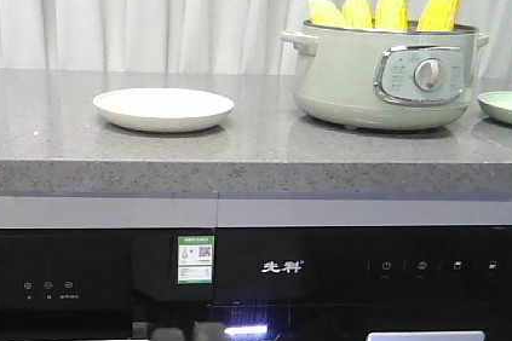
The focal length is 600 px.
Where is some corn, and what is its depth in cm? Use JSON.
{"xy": [442, 7], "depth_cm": 86.8}
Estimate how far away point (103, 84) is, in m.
1.120
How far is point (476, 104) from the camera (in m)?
1.023
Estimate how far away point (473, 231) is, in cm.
76.4
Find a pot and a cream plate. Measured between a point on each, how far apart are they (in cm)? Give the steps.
Pot: at (361, 77), depth ≈ 78.2 cm
Cream plate: at (151, 100), depth ≈ 90.2 cm
Gap across the image ≈ 27.9 cm
Depth gap = 90.2 − 78.2 = 12.0 cm
Straight-line distance = √(gap across the image² + depth gap²) = √(27.9² + 12.0²) = 30.4 cm
